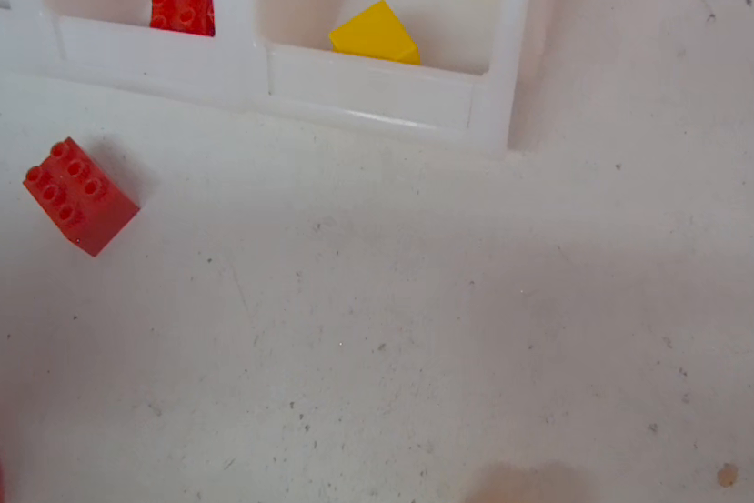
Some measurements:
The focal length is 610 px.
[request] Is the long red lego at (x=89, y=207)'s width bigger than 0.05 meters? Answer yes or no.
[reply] no
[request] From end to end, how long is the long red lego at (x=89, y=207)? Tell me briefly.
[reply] Best guess, 0.051 meters.
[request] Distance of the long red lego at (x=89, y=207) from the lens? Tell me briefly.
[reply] 0.294 meters from the camera.
